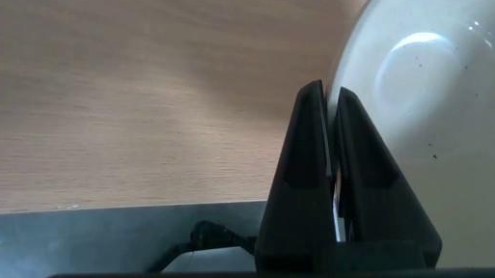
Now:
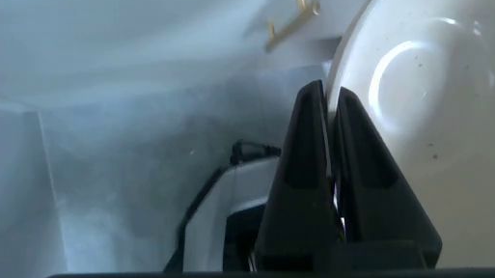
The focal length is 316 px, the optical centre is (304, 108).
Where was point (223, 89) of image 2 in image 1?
hidden
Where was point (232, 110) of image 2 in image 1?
hidden
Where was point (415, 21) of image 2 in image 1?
moved
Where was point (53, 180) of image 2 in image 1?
out of view
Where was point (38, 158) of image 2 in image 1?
out of view
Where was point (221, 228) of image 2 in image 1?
out of view
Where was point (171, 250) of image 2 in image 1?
out of view
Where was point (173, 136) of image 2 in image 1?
hidden
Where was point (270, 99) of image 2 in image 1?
hidden
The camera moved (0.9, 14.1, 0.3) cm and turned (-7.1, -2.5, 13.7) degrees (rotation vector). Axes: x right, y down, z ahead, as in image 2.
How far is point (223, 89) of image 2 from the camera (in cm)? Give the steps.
Match in image 1: hidden, so can't triangulate
Estimated depth ≈ 89.5 cm
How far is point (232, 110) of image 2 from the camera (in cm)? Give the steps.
Match in image 1: hidden, so can't triangulate
Estimated depth ≈ 90.6 cm
